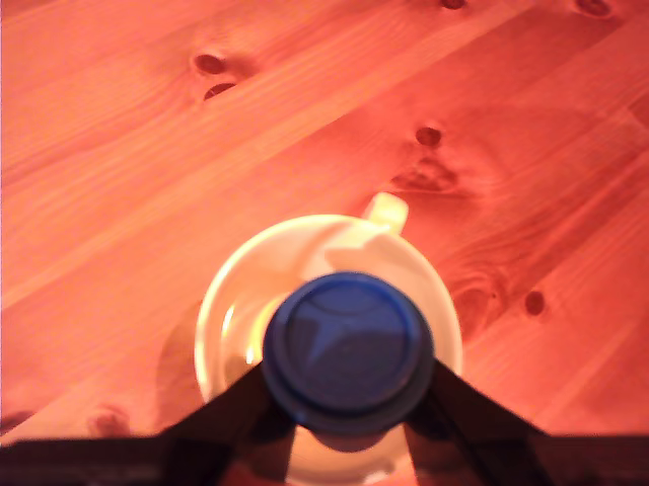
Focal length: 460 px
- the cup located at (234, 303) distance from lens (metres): 0.149
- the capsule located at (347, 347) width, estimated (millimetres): 34
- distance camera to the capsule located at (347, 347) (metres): 0.089
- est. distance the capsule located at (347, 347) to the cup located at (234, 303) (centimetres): 6.9
